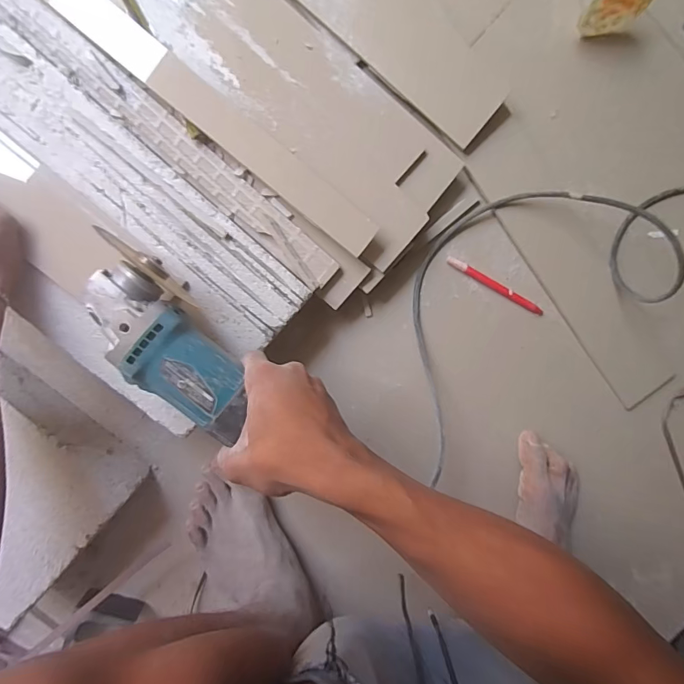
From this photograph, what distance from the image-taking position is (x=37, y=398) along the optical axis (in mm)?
448

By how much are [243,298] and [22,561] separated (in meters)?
0.350

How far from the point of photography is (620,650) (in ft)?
0.823

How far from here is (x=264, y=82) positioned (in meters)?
0.425

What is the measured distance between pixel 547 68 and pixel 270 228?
359 millimetres

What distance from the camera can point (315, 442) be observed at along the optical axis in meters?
0.301

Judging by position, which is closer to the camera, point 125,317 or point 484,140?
point 125,317

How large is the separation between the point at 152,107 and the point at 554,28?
0.440 meters

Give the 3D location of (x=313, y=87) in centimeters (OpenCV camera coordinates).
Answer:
(-2.9, -25.9, 43.3)

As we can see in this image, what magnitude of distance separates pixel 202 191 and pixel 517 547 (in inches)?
16.10

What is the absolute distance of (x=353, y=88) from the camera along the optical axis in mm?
440

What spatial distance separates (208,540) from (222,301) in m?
0.279

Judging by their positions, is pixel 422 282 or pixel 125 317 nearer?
pixel 125 317

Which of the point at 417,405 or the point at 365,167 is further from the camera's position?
the point at 417,405

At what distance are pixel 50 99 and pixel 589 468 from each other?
0.703 m

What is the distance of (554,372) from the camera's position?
0.522 metres

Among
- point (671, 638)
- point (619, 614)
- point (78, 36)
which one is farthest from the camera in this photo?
point (671, 638)

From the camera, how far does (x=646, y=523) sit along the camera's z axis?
0.553m

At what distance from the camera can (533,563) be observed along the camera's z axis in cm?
28.2

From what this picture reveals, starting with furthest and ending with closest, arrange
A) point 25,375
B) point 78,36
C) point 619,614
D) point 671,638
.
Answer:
point 671,638 > point 25,375 > point 78,36 > point 619,614

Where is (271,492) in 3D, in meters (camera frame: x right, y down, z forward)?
(-0.052, 0.111, 0.313)

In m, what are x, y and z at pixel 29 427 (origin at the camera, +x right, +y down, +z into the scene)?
(-0.305, 0.083, 0.415)

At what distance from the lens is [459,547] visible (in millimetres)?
279
